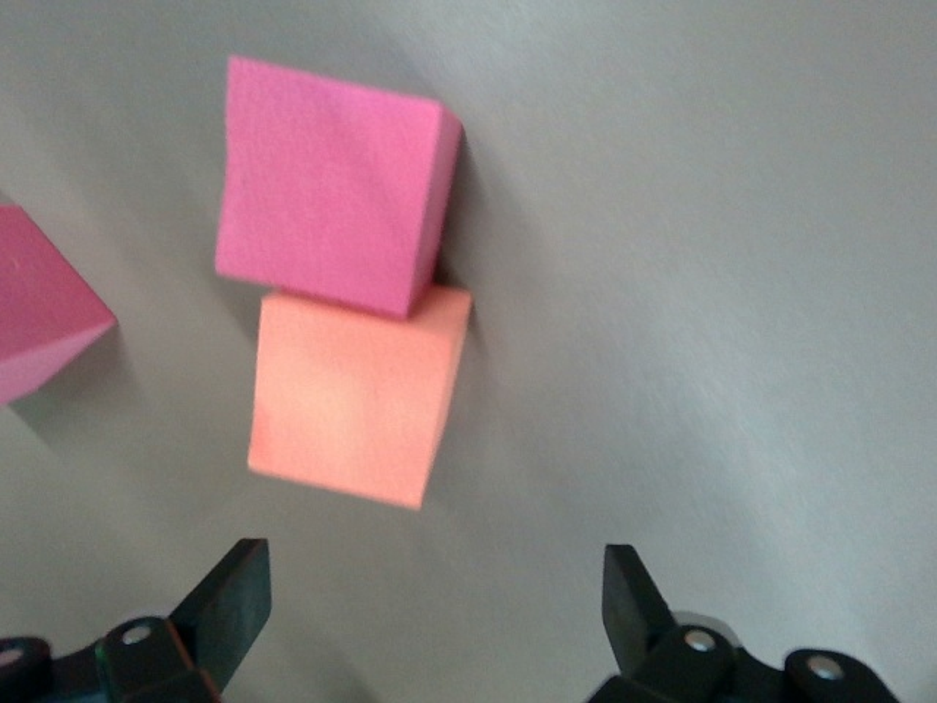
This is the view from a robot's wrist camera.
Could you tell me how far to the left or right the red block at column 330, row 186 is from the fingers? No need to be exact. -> 3 centimetres to the left
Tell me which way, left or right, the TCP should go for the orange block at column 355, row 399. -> left
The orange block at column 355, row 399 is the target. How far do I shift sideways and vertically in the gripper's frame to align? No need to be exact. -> 3 centimetres to the left, then 5 centimetres up
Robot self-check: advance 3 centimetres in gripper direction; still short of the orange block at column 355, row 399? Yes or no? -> no
